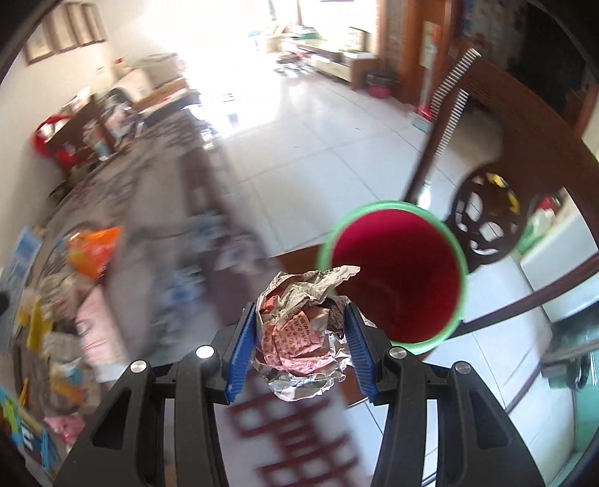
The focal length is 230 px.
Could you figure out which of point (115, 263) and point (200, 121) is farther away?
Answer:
Point (200, 121)
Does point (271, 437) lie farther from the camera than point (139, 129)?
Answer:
Nope
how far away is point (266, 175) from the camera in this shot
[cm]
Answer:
140.3 cm
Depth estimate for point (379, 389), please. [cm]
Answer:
6.3 cm
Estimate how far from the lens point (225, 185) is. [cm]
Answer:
32.2 cm
